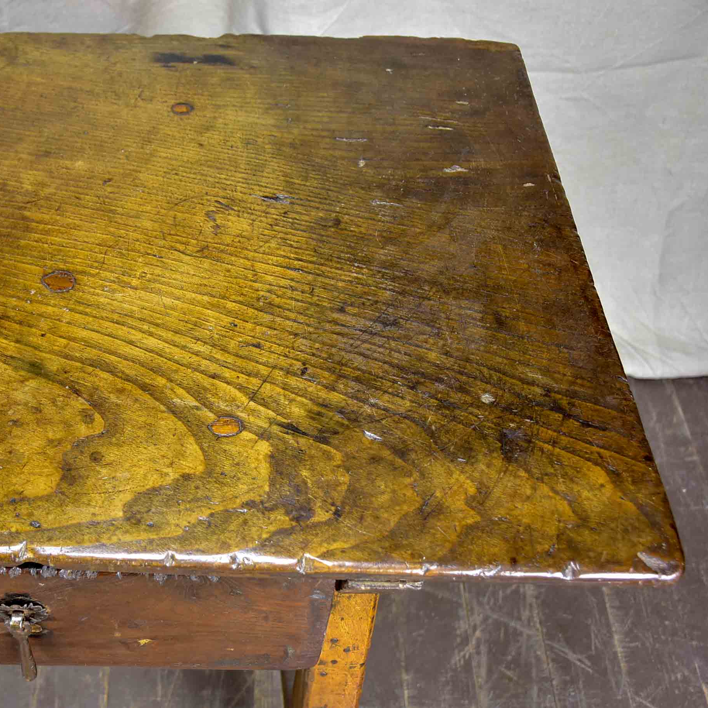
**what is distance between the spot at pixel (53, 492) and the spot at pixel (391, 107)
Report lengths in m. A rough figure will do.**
0.6 m

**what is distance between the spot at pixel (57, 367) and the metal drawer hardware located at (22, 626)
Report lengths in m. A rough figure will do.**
0.2 m

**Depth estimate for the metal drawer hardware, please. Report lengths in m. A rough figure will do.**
1.3 m

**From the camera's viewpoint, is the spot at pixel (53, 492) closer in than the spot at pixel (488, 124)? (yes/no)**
yes

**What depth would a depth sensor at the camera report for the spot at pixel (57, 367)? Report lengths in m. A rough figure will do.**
1.3 m

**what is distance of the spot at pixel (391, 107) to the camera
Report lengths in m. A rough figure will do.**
1.5 m

